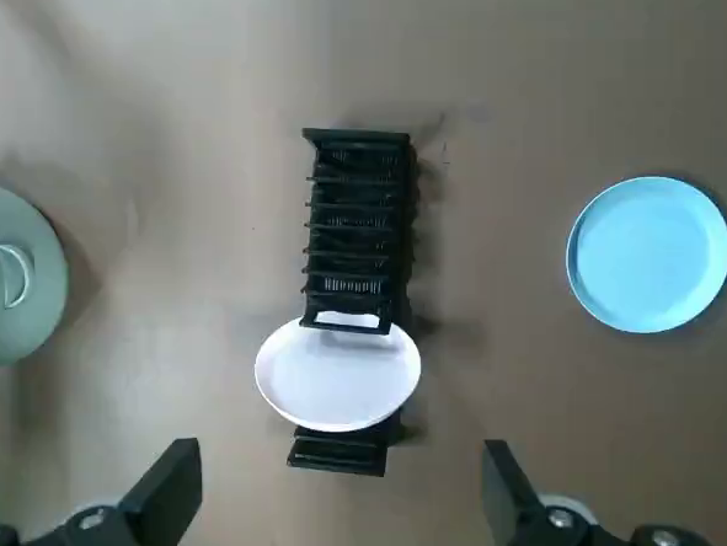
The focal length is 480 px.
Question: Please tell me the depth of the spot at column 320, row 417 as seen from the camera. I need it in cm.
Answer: around 48.4 cm

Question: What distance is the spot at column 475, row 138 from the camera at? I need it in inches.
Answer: around 22.9 in

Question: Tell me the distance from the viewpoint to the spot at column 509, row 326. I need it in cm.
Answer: around 60.2 cm

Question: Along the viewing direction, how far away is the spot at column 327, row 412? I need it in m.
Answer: around 0.492 m

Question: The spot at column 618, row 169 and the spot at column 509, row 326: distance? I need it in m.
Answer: around 0.230 m

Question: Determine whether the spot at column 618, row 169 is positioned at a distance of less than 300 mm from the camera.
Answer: nope

